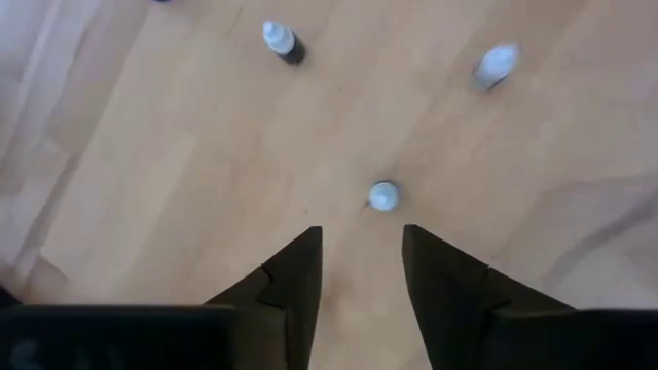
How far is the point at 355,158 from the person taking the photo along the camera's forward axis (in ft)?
0.791

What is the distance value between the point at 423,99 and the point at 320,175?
0.090m

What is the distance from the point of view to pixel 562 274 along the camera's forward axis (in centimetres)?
21.3

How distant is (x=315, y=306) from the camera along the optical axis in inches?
3.63

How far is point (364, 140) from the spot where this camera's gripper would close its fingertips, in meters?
0.140

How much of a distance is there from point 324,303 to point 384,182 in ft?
0.351

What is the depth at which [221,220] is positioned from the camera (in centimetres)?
26.9

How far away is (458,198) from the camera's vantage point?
0.743 feet

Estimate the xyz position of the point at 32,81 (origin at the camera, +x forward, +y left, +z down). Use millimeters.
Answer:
(305, 277, -99)

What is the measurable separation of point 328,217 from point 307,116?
0.250ft

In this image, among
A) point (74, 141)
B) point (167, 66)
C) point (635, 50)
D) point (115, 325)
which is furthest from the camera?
point (74, 141)

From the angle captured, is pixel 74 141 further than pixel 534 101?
Yes

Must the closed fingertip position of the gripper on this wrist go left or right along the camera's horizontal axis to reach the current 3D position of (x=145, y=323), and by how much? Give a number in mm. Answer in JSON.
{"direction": "left", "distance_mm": 30}

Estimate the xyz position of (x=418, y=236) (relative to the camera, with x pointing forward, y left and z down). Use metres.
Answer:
(0.100, -0.026, 0.014)

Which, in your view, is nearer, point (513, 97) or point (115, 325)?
point (115, 325)

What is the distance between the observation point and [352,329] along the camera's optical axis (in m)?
0.250

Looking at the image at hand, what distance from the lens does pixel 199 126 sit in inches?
10.56

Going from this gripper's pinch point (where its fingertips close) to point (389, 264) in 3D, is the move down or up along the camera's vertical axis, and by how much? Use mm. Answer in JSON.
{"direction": "down", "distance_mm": 36}

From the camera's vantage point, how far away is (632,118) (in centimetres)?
20.0

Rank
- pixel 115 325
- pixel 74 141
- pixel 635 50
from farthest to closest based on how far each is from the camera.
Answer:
pixel 74 141 > pixel 635 50 > pixel 115 325

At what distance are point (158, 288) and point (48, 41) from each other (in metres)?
0.244

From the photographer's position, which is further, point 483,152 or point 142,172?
point 142,172

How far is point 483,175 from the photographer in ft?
0.727

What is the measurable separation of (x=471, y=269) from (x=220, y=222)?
0.230 meters

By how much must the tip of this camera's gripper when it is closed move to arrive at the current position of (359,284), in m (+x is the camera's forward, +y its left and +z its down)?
(0.137, -0.010, 0.052)

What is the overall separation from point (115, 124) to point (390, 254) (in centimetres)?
25.6

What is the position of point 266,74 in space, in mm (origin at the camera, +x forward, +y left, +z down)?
(252, 50, -87)
